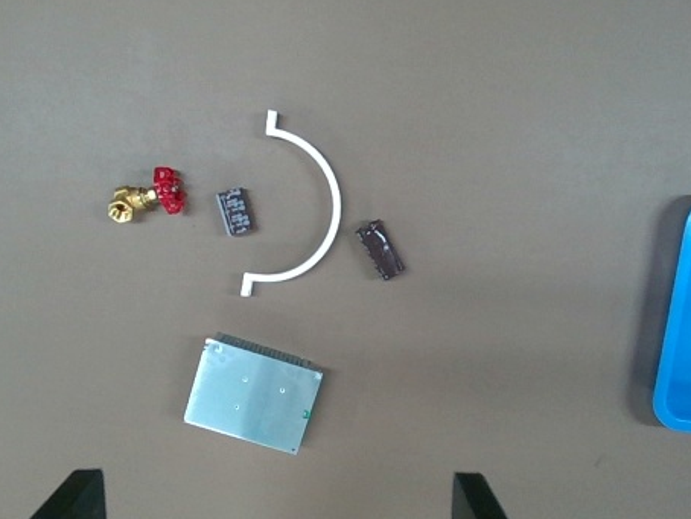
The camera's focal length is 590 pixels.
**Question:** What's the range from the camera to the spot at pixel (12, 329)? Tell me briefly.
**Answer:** About 646 mm.

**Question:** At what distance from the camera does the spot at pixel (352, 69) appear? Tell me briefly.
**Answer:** Roughly 634 mm.

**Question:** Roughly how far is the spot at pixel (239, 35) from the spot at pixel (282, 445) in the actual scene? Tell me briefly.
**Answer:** Best guess: 442 mm.

